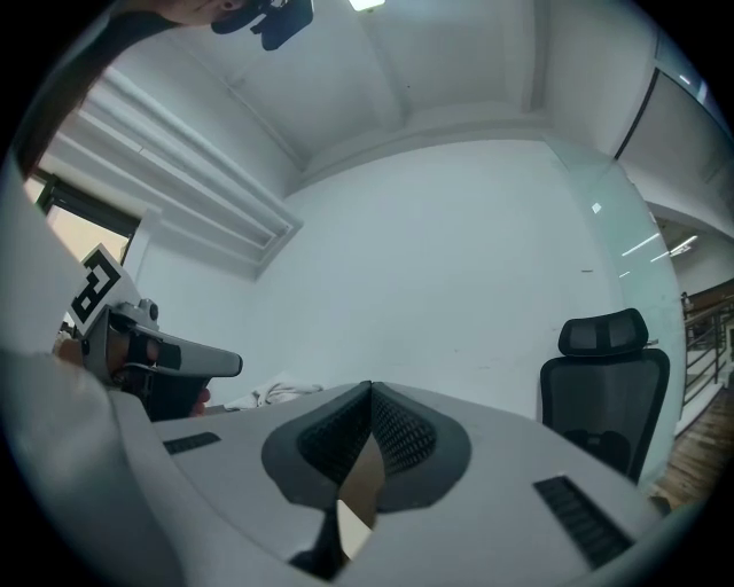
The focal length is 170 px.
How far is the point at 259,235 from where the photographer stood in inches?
64.75

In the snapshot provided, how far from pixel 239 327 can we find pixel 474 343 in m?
1.84

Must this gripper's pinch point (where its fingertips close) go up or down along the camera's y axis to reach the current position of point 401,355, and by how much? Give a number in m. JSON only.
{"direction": "down", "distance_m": 0.258}

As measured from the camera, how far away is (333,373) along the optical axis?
1.00 metres

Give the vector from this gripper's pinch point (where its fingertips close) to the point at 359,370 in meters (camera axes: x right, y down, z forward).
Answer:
(-0.051, 0.370, 0.833)

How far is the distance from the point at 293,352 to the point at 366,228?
1028 millimetres

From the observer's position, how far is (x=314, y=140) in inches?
73.11

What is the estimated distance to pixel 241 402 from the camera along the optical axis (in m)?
0.68

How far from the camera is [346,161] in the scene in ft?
5.97

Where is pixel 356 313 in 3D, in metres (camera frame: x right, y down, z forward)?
(-0.082, 0.105, 1.040)

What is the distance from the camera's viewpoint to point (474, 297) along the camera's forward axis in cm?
80.3

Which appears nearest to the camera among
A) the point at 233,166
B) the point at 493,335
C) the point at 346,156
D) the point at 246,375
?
the point at 493,335

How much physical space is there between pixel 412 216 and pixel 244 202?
131.0cm

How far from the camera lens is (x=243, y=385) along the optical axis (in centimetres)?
127.2

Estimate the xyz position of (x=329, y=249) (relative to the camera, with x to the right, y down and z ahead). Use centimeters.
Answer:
(-30.1, -35.4, 126.8)

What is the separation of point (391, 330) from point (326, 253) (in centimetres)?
75.8

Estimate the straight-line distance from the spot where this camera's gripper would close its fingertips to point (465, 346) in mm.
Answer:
828

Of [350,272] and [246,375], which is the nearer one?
[350,272]

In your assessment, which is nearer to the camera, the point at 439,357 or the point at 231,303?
the point at 439,357

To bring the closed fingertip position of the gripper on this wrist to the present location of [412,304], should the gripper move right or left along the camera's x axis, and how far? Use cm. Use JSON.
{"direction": "right", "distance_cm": 23.6}

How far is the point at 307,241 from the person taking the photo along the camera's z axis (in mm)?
1401

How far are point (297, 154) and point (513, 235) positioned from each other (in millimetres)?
2815

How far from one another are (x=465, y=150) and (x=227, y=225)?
7.204ft

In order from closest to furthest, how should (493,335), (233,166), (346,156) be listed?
(493,335)
(233,166)
(346,156)

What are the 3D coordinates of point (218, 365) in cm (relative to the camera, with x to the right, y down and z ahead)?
(-14.3, 6.5, 12.7)

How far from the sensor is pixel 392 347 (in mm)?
900
